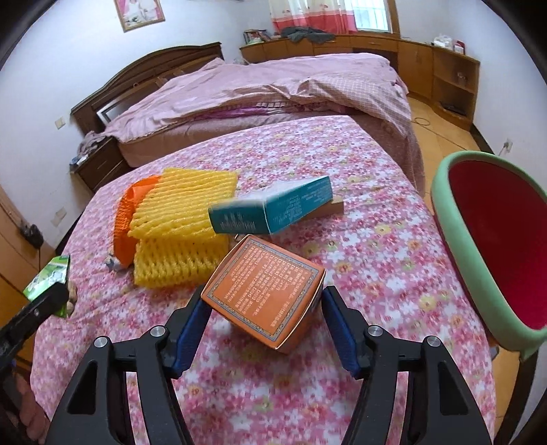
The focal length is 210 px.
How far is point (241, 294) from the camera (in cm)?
9.6
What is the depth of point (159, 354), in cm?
6.1
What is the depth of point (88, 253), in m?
0.231
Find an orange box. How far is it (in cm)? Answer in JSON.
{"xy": [266, 289], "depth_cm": 9.5}
